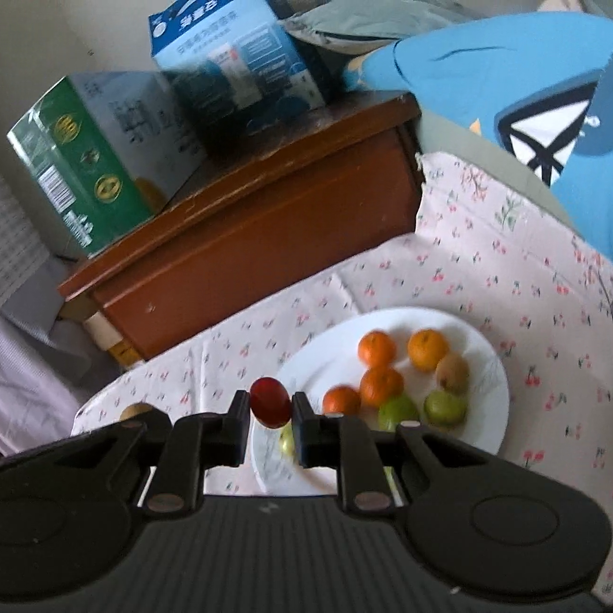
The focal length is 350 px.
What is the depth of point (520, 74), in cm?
13.5
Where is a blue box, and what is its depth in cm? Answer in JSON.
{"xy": [235, 69], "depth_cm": 45.9}
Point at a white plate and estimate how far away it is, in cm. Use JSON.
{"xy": [329, 362], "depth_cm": 31.2}
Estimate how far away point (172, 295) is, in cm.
43.2
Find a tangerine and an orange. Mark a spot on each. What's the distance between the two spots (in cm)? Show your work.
Tangerine: pixel (381, 384), depth ≈ 24.0 cm
Orange: pixel (428, 345), depth ≈ 24.1 cm
Gap in the image plane ≈ 4.6 cm
Depth gap = 24.1 - 24.0 = 0.1 cm
Straight-line distance = √(gap in the image plane² + depth gap²) = √(4.6² + 0.1²) = 4.6 cm
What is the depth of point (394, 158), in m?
0.352
